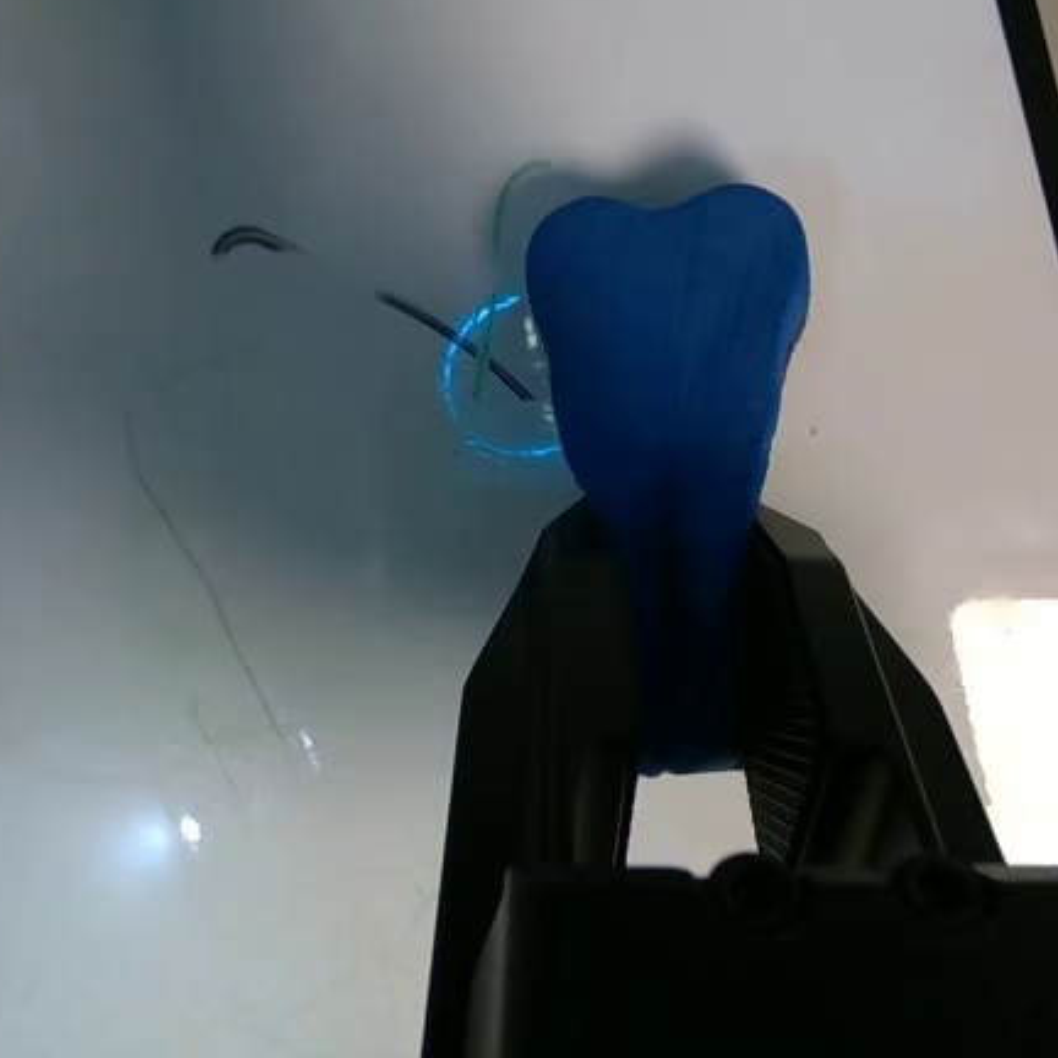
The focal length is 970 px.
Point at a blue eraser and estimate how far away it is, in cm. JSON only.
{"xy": [664, 309], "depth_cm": 12.3}
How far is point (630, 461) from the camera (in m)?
0.121
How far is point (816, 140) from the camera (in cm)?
15.3
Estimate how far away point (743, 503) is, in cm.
12.1
